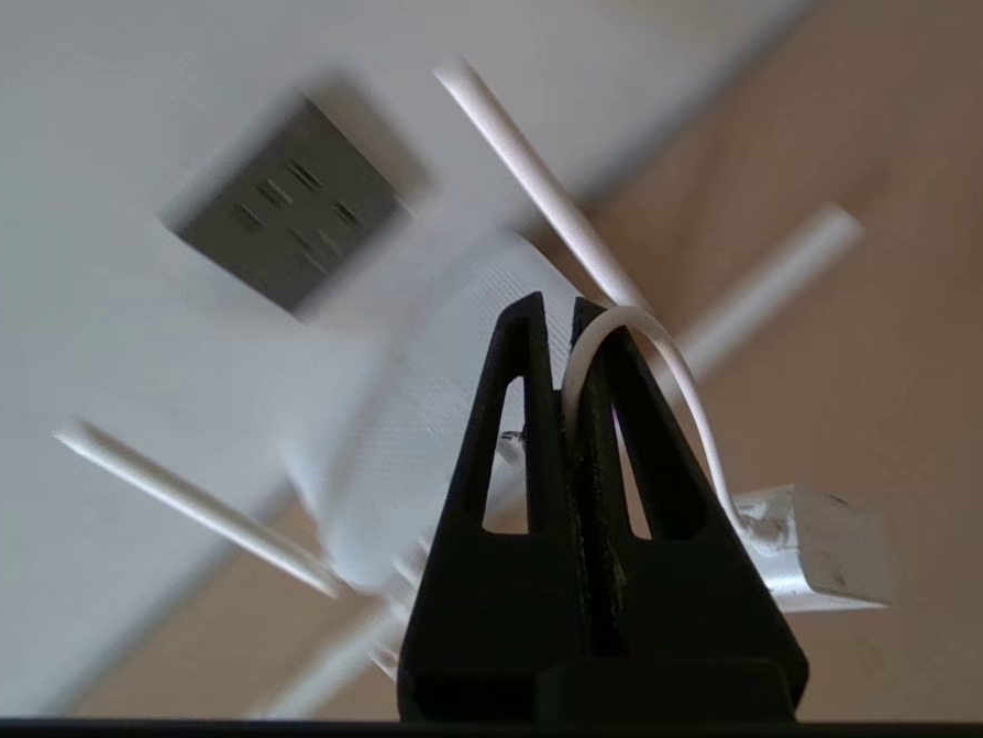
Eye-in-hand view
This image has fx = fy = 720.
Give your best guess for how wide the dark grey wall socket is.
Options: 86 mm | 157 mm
86 mm

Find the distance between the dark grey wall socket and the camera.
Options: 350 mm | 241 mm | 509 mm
350 mm

